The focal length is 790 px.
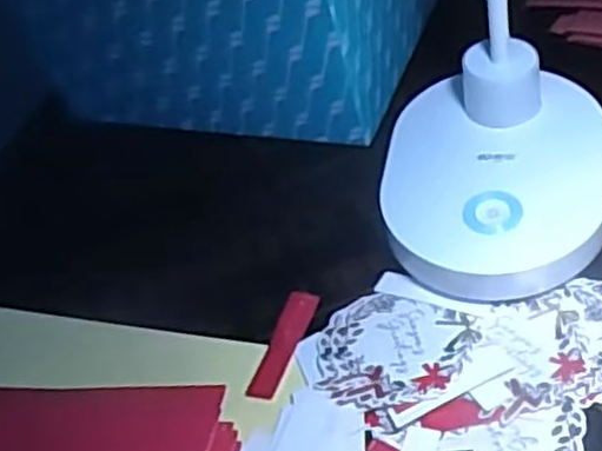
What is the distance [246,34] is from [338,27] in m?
0.053

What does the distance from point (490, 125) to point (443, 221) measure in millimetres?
72

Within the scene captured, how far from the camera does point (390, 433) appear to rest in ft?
1.110

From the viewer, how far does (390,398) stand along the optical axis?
34.5 cm

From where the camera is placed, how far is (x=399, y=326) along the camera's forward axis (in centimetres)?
37.5

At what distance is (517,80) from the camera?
1.352ft

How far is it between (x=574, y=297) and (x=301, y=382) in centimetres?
13.6

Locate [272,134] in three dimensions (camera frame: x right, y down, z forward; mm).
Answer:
(-14, -55, 502)

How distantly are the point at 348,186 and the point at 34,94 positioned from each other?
229 mm

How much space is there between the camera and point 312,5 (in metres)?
0.416

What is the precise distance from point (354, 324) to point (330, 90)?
14.3 cm

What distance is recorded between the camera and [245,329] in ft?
1.331

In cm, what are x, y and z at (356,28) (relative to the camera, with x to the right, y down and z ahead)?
(3.2, -10.7, 44.1)

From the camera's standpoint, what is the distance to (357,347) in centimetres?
37.2

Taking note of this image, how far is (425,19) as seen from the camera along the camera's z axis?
0.547 m

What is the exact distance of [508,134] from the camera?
1.358 feet

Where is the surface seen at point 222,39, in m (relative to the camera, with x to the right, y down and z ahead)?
(-0.039, -0.100, 0.458)

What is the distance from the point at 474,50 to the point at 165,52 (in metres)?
0.176
